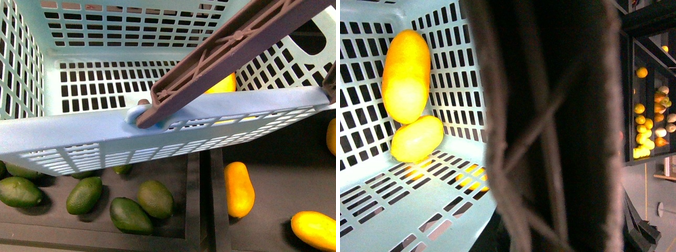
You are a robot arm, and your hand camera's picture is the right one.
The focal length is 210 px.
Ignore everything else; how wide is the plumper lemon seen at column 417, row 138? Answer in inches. Probably around 2.1 inches.
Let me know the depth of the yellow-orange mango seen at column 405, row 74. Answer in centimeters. 25.1 centimeters.
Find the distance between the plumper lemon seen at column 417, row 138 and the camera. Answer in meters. Around 0.288 meters.
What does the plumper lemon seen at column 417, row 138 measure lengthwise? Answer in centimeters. That's around 8.1 centimeters.
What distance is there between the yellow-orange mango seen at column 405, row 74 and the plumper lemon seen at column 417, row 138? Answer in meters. 0.087 meters
